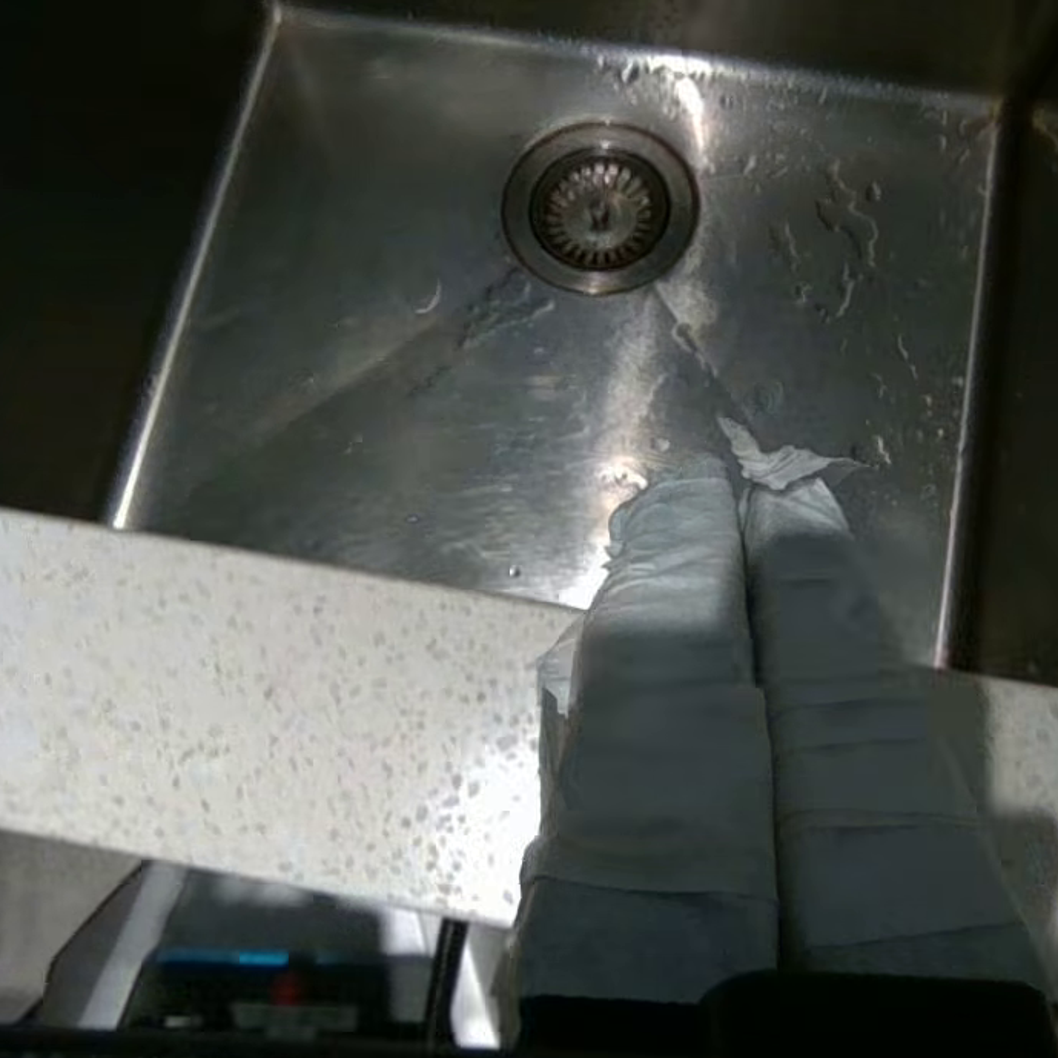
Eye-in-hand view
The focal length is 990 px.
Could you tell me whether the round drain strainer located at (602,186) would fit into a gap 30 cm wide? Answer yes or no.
Yes
